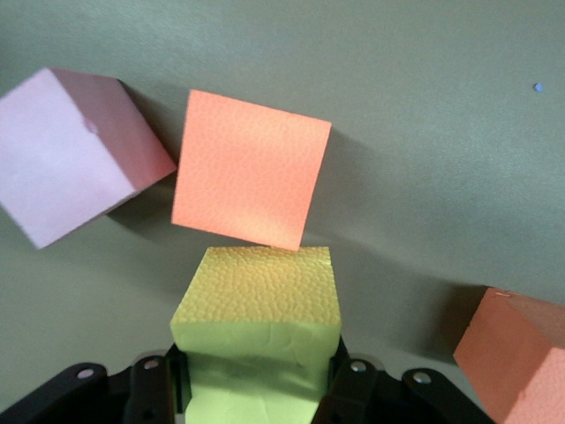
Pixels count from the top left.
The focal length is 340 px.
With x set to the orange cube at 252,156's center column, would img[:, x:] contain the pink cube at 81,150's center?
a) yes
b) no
b
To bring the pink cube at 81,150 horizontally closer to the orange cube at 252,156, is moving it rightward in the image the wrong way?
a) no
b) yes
a
